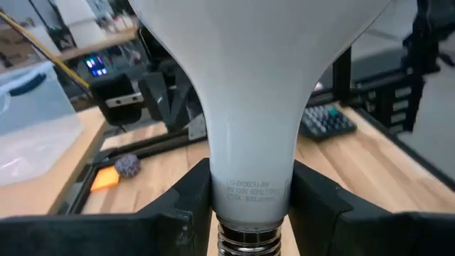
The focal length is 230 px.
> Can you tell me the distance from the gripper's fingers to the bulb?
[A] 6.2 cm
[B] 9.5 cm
[A] 6.2 cm
